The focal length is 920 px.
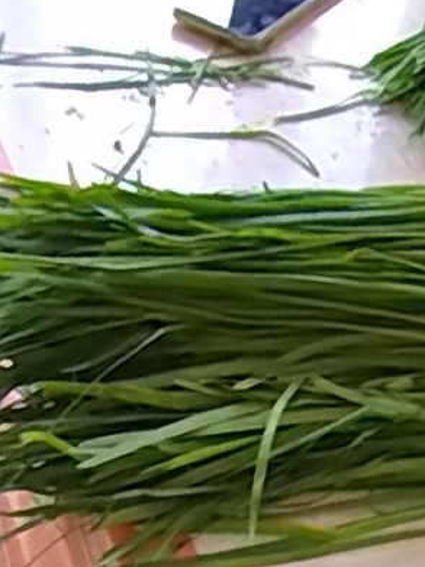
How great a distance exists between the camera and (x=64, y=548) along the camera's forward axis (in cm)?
120.0

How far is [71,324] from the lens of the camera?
17.89 inches

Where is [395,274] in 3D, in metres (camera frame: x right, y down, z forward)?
(0.091, -0.004, 0.463)

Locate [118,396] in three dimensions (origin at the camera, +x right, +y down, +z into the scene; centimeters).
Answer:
(-4.4, 5.3, 43.0)

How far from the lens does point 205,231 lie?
0.474m

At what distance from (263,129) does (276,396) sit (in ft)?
0.952

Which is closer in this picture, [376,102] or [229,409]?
[229,409]

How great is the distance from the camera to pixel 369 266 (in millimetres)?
465

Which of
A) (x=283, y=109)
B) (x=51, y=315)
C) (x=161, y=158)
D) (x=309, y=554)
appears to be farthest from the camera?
(x=283, y=109)

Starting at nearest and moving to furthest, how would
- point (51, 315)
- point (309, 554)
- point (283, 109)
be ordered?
point (309, 554), point (51, 315), point (283, 109)

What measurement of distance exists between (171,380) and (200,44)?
0.439 meters

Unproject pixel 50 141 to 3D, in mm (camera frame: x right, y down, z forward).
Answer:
(-109, -95, 631)

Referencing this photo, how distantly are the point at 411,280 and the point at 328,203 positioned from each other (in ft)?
0.207

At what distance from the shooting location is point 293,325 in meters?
0.456

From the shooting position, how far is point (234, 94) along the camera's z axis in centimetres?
70.5

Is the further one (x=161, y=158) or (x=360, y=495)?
(x=161, y=158)

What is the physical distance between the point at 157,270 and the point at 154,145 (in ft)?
0.682

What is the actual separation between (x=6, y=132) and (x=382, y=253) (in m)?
0.298

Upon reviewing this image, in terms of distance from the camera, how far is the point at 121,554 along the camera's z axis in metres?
0.393

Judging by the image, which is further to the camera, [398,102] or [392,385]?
[398,102]

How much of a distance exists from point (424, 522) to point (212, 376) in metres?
0.123

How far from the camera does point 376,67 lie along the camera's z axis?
2.475ft

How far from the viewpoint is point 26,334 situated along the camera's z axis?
0.466 metres
